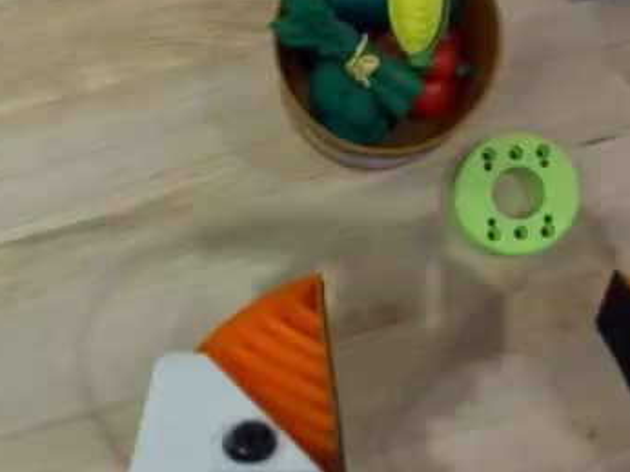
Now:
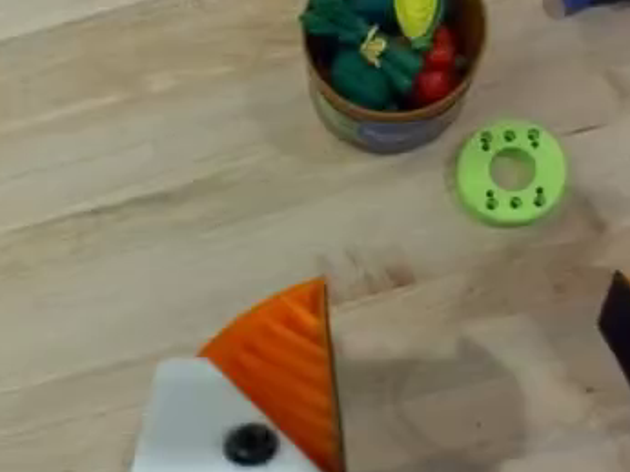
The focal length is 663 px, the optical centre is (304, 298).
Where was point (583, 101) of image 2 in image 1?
[598, 104]
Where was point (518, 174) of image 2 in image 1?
[524, 198]
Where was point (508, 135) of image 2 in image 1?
[514, 152]
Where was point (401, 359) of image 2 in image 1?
[389, 408]
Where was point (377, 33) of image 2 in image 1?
[367, 47]
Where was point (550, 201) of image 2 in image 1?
[559, 230]
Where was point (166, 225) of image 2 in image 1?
[118, 255]
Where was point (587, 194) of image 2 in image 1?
[598, 216]
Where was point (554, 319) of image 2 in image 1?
[556, 361]
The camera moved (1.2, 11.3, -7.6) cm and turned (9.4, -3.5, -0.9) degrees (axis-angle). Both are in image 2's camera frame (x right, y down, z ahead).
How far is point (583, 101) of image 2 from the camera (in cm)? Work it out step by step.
In image 1: (598, 104)
Lens distortion: small
Corrected for the turn = (598, 104) rotated by (-9.4, 3.5, 0.9) degrees = (639, 219)
Shift in y = 219 - 101 = 118 px
Pixels from centre = 219 - 298 = -79 px
Depth = (focal length · move down - pixels from centre · move ahead) / shift = (663 · 11.3 - (-79) · (-7.6)) / 118 = (7491.9 - 600.4) / 118 = 6891.5 / 118 = 58.4 cm
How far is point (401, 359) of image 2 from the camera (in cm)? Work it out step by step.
In image 1: (389, 408)
Lens distortion: small
Corrected for the turn = (389, 408) rotated by (-9.4, 3.5, 0.9) degrees = (432, 527)
Shift in y = 527 - 359 = 168 px
Pixels from centre = 527 - 298 = 229 px
Depth = (focal length · move down - pixels from centre · move ahead) / shift = (663 · 11.3 - 229 · (-7.6)) / 168 = (7491.9 - (-1740.4)) / 168 = 9232.3 / 168 = 55.0 cm
